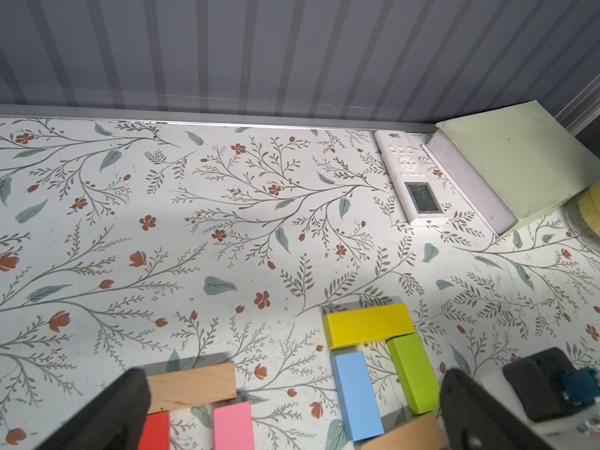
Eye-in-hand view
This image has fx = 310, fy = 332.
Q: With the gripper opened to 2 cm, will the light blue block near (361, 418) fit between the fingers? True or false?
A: False.
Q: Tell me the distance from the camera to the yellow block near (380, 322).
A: 30.5 cm.
